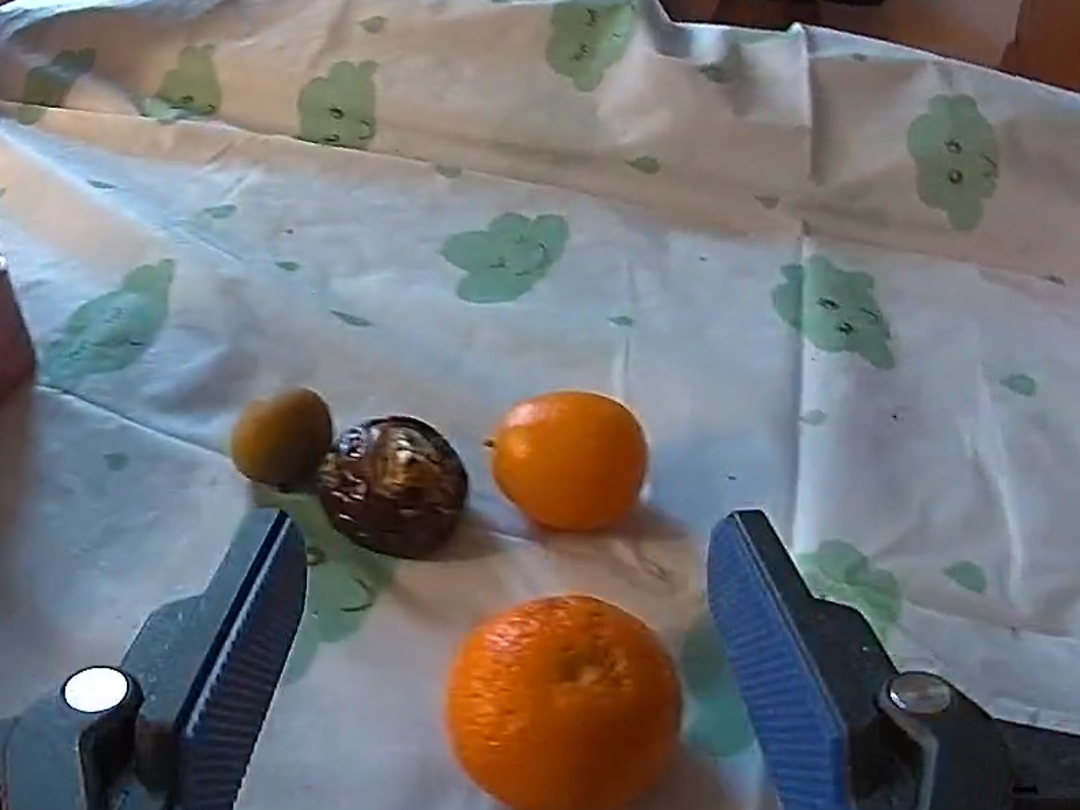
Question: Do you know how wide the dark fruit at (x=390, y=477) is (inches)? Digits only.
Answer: 1.5

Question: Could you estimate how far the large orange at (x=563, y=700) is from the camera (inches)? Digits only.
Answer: 5.4

